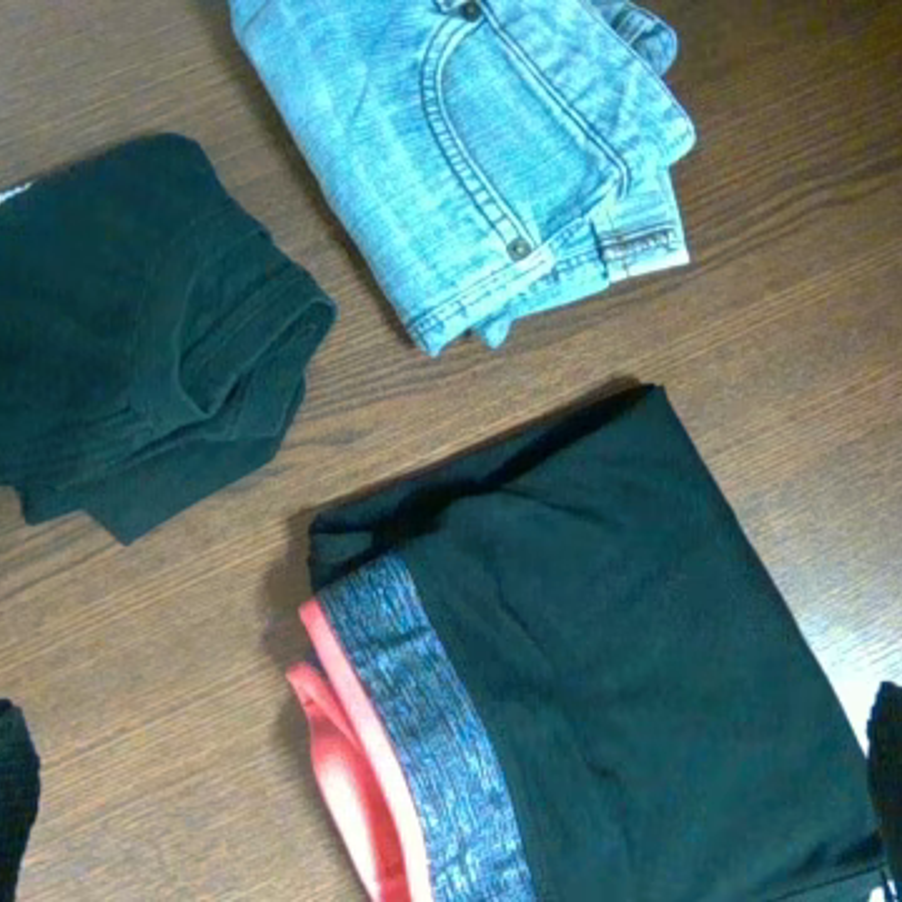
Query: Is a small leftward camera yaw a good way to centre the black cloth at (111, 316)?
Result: yes
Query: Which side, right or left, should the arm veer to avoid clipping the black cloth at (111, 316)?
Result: right
